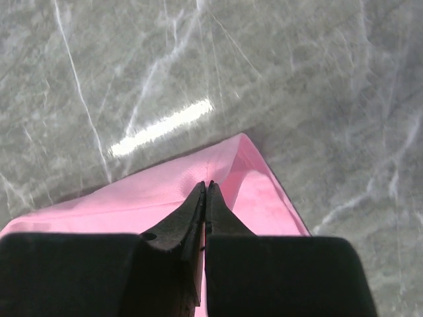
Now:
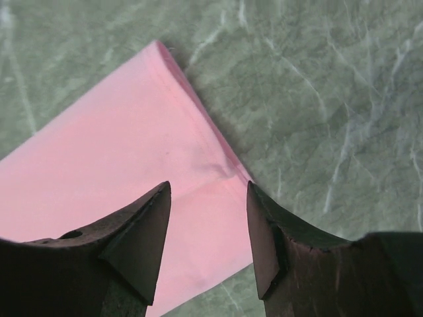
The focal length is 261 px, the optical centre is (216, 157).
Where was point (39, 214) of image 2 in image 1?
out of view
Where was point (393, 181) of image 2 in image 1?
out of view
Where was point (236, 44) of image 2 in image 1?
[380, 213]
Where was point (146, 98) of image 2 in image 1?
hidden
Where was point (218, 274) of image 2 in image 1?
out of view
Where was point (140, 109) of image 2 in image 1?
hidden
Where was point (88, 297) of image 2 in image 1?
on the gripper
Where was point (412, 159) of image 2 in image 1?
out of view
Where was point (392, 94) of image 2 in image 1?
out of view
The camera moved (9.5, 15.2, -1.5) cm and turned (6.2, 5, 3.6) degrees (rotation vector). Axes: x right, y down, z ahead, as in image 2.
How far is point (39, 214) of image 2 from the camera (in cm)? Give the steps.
Same point in image 1: out of view, so can't triangulate
Estimated depth ≈ 26.9 cm
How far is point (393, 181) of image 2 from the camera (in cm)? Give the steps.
Same point in image 1: out of view, so can't triangulate
Estimated depth ≈ 22.1 cm
